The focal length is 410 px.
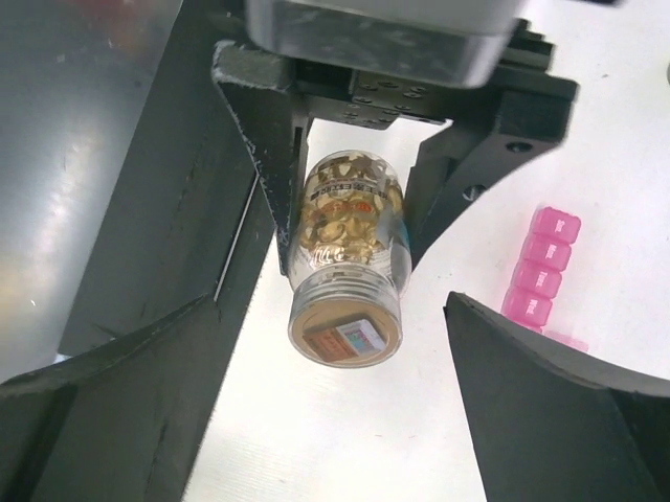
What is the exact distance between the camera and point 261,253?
41.2 cm

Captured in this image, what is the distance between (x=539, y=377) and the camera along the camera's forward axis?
8.2 cm

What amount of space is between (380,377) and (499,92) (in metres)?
0.343

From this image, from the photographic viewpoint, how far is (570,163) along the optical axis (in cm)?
41.6

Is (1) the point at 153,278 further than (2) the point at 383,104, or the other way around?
(1) the point at 153,278

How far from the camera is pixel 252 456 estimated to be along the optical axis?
0.411 meters

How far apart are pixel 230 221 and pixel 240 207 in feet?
0.054

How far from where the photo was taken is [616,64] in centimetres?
41.8

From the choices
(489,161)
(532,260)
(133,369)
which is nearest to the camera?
(133,369)

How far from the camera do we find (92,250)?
40.5 centimetres

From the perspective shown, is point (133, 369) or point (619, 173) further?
point (619, 173)

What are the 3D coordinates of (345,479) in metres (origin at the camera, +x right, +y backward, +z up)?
(0.010, -0.412, -0.227)

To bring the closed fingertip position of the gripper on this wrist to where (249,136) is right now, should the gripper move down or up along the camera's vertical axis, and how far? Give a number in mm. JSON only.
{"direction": "up", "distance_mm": 58}

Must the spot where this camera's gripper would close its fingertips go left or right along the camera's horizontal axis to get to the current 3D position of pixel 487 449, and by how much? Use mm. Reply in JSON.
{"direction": "right", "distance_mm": 43}

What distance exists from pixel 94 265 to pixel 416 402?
1.151 feet

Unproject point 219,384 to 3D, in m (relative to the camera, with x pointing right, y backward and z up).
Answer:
(-0.118, -0.411, -0.129)

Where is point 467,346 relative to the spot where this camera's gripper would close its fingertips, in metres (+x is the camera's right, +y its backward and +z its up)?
(0.042, 0.023, -0.010)

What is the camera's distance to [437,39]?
2.41 inches

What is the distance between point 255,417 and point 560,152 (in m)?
0.412

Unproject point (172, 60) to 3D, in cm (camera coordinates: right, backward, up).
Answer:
(-16.4, -40.5, 19.6)

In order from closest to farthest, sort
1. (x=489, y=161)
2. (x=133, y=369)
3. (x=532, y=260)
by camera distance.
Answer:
(x=133, y=369)
(x=489, y=161)
(x=532, y=260)

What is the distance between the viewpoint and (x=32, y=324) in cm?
40.6

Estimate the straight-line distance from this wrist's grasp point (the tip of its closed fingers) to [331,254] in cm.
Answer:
1.9

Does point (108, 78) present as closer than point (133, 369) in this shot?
No

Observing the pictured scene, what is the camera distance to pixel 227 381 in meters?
0.411

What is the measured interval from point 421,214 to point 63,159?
0.394 meters

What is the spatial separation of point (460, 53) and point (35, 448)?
3.41 inches
